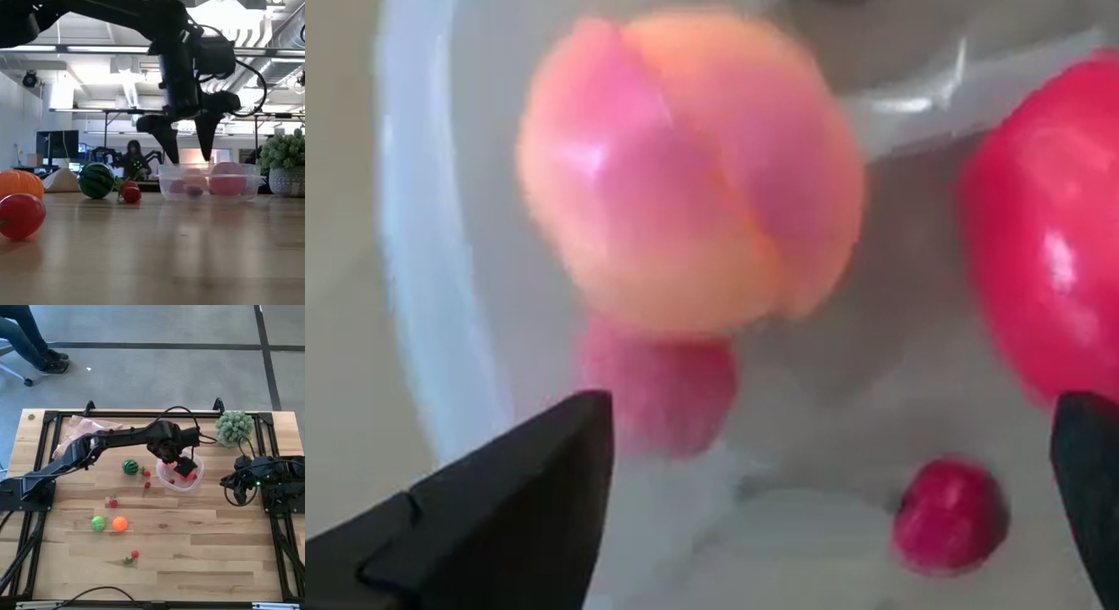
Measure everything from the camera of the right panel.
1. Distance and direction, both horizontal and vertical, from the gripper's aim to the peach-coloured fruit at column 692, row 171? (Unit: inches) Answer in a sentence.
In its own frame, the gripper should go toward the peach-coloured fruit at column 692, row 171 by 0.9in left and 1.3in up.
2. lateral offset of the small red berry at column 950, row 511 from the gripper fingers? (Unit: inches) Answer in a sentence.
To be in line with the small red berry at column 950, row 511, the fingertips should slide 1.0in right.
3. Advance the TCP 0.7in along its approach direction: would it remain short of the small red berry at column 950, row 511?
Yep
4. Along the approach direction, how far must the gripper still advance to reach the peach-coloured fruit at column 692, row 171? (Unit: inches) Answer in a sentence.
Ignoring sideways offset, the peach-coloured fruit at column 692, row 171 is ahead of the fingertips along the tool axis by 0.5in.
